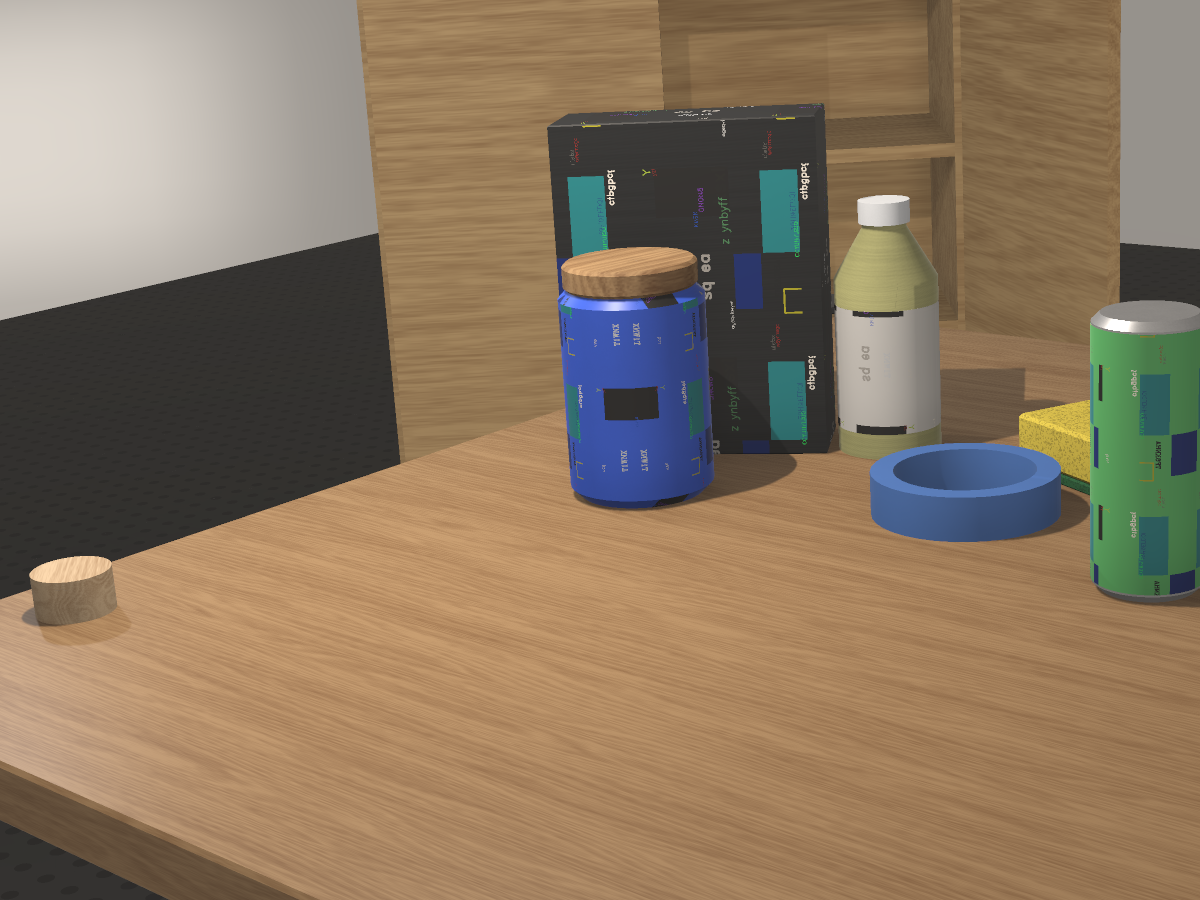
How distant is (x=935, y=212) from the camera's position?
258.7 centimetres

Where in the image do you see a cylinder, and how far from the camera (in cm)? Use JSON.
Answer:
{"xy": [73, 590], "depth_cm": 103.1}

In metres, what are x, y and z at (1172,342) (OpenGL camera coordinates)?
(0.256, 0.048, -0.929)

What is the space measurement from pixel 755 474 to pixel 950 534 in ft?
0.55

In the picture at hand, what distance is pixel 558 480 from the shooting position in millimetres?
1220

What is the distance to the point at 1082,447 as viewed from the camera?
1.12m

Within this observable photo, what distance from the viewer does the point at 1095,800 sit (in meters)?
0.78

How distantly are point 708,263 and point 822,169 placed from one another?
0.285ft

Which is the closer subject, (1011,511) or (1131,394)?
(1131,394)

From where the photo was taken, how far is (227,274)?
6437 mm

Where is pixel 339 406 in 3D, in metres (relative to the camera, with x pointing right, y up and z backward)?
(-0.597, 0.100, -4.752)

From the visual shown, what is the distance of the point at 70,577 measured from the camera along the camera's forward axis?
1.04 metres

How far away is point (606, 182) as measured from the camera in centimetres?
121.6

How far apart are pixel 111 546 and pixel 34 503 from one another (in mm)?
386

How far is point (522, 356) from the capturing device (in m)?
2.42

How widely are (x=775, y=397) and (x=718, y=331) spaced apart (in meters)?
0.05

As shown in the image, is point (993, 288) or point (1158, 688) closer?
point (1158, 688)

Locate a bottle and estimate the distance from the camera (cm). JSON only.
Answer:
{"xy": [886, 336], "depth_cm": 119.6}
